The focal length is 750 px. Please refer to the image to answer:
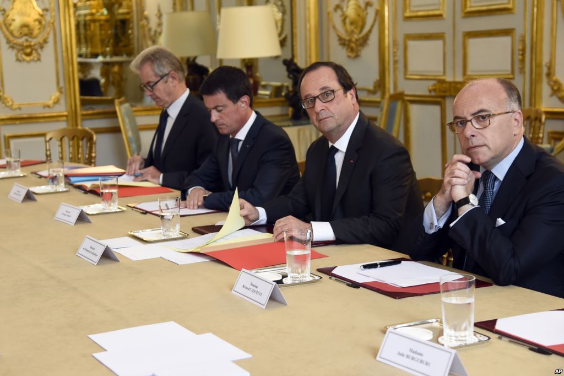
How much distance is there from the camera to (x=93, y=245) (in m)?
2.31

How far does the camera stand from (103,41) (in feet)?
25.4

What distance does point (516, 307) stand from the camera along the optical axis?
67.3 inches

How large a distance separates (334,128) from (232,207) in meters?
0.64

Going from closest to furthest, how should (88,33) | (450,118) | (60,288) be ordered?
(60,288) → (450,118) → (88,33)

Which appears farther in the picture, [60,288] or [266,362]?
[60,288]

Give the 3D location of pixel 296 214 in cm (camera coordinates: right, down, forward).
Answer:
(6, 11, 311)

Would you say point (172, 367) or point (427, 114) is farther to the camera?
point (427, 114)

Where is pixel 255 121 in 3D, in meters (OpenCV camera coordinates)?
(-0.13, -0.31, 3.57)

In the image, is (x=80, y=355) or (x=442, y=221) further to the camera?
(x=442, y=221)

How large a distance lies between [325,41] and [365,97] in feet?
2.60

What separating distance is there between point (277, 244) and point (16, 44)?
503 centimetres

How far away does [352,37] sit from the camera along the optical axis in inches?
276

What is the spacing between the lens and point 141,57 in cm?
446

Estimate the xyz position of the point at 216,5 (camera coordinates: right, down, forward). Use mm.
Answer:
(-702, -1963, 8109)

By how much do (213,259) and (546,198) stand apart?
970 mm

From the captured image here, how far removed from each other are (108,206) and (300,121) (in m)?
4.13

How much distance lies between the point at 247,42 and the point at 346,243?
4.39 m

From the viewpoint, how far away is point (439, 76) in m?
6.22

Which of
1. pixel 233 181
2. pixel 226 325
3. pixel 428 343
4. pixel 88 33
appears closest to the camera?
pixel 428 343

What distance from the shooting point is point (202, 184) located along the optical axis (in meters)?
3.87

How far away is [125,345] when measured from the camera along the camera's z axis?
60.4 inches

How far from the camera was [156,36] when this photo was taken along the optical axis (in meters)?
8.17
